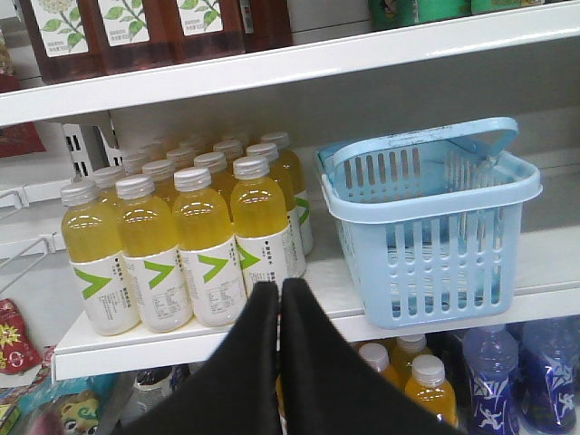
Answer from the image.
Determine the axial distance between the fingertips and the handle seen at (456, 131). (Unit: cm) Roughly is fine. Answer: 29
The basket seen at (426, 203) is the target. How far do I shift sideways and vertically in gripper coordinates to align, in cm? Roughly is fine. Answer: 13 right and 8 down
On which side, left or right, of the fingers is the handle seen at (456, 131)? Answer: right
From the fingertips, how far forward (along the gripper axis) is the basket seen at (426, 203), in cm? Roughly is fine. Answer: 26
